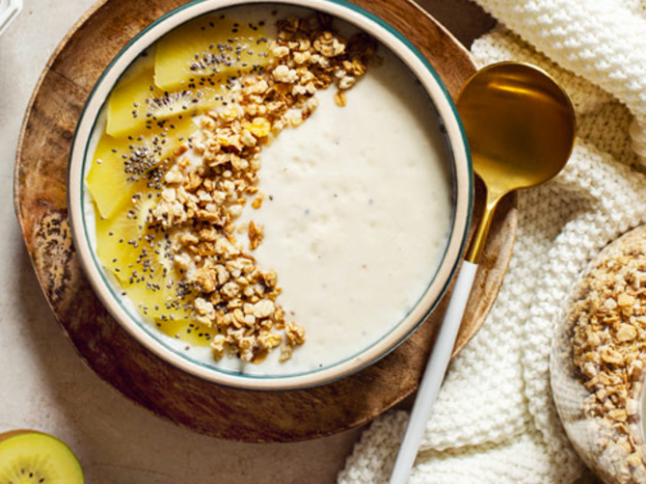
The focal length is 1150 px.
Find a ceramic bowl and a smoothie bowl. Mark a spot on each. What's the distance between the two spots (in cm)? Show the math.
Ceramic bowl: at (446, 128), depth ≈ 45.0 cm
Smoothie bowl: at (268, 189), depth ≈ 46.1 cm
Difference in the image plane ≈ 7.4 cm
Depth difference = 46.1 − 45.0 = 1.1 cm
Straight-line distance = √(difference in the image plane² + depth difference²) = √(7.4² + 1.1²) = 7.5 cm
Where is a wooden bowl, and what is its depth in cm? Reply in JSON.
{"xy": [57, 230], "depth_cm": 48.7}
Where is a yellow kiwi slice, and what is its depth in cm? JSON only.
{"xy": [157, 102], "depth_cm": 46.1}
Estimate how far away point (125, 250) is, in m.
0.462
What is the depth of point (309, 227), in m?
0.459
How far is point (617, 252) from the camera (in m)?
0.492
